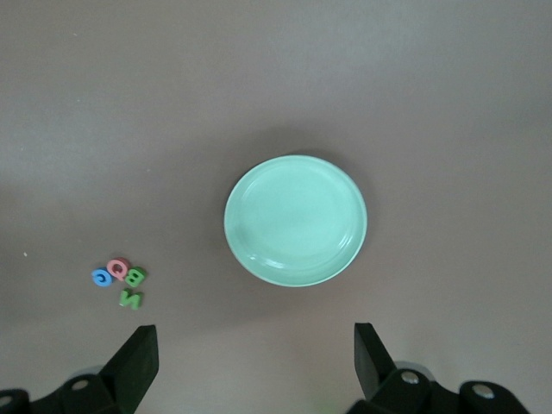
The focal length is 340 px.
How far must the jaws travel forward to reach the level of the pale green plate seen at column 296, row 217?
327 millimetres.

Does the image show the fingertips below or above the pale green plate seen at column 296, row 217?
Below.

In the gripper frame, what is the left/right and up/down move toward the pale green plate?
41 millimetres right, 8 millimetres up.

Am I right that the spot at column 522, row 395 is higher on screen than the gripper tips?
No.

